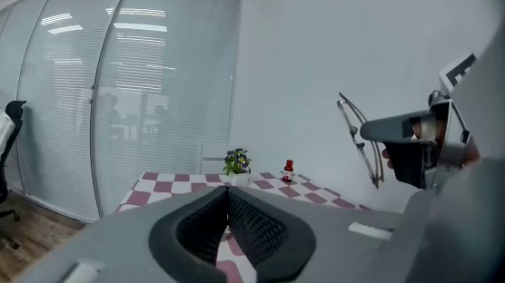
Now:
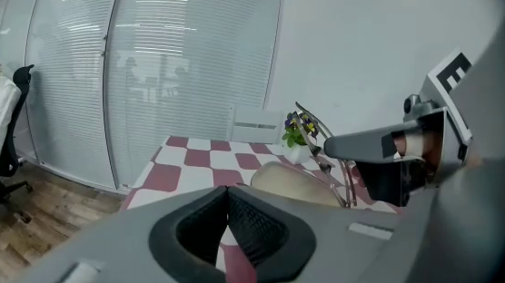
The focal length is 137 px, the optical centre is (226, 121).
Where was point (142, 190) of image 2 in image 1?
[126, 205]
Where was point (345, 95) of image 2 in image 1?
[289, 127]
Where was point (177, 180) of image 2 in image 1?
[147, 200]
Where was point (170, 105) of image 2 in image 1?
[147, 146]
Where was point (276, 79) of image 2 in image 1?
[235, 118]
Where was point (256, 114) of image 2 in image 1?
[220, 149]
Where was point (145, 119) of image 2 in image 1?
[127, 157]
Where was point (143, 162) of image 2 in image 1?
[126, 196]
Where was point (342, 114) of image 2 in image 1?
[289, 143]
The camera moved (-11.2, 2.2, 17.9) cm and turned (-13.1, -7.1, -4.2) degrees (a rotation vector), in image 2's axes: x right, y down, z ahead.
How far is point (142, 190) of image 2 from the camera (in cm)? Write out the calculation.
Match in image 1: (126, 205)
Lens distortion: too large to triangulate
Estimated depth ≈ 20.1 cm
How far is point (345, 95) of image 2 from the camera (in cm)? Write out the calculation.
Match in image 1: (289, 127)
Lens distortion: too large to triangulate
Estimated depth ≈ 56.0 cm
